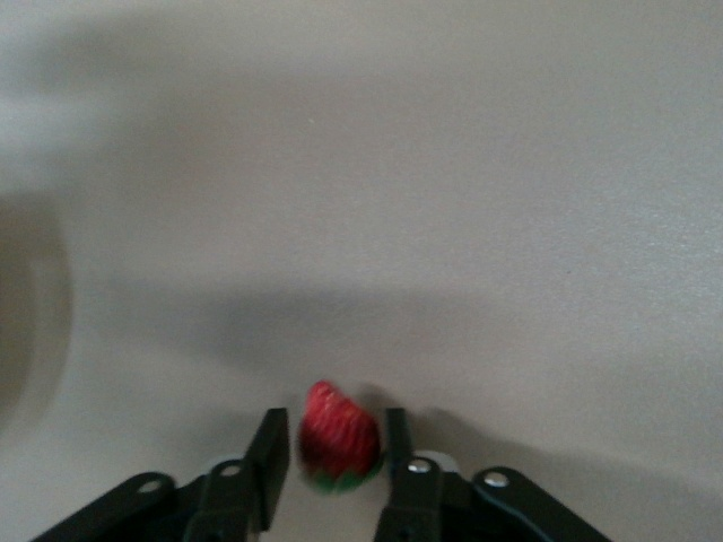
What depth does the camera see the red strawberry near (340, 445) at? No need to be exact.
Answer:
Estimated at 14 cm.
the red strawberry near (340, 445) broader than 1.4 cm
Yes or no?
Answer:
Yes.
